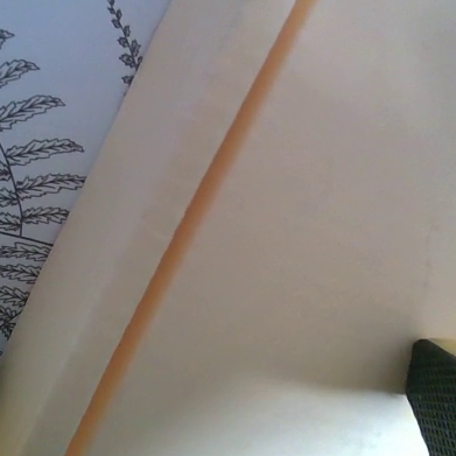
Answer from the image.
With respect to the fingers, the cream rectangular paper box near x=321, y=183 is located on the right.
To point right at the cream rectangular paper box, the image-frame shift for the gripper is up.
